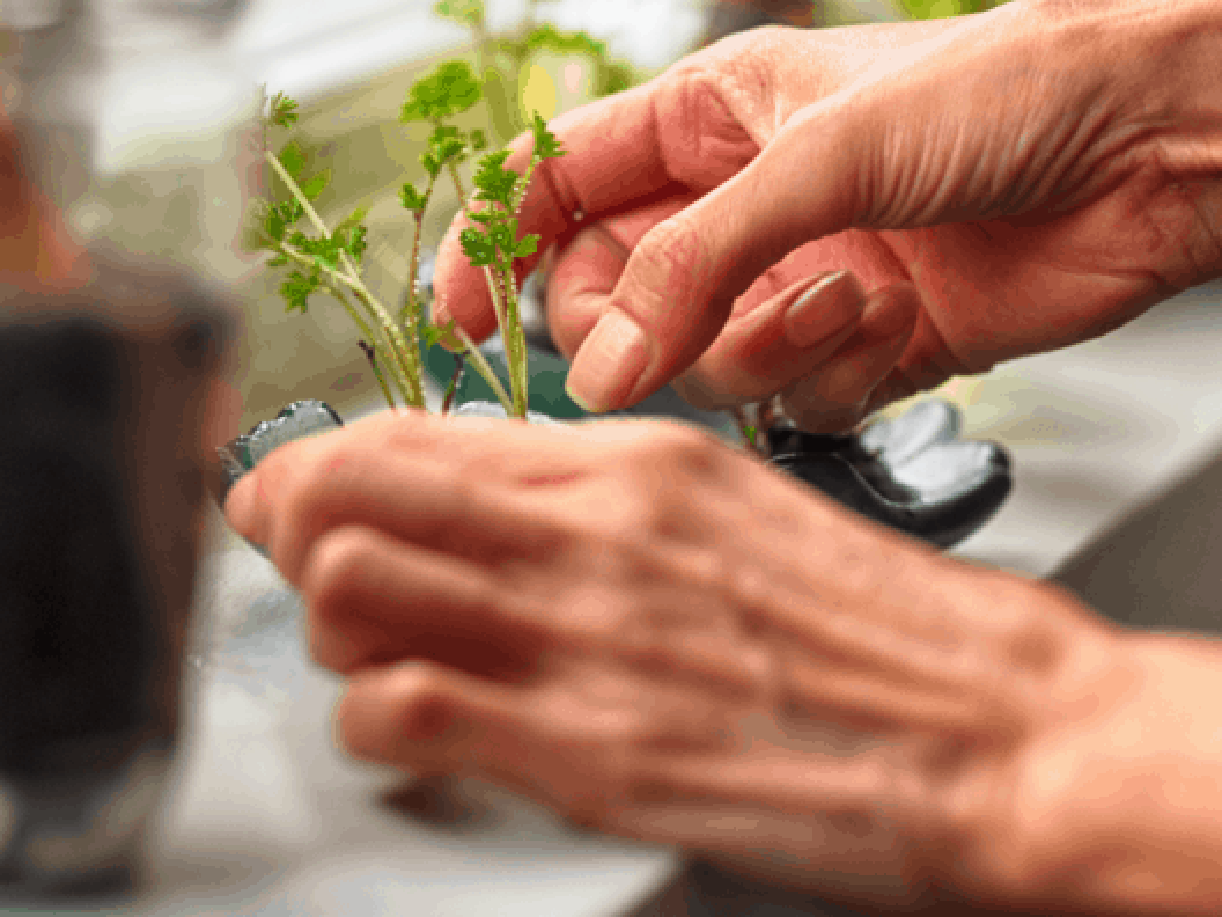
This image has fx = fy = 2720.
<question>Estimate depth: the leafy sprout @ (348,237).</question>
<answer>0.41 metres</answer>
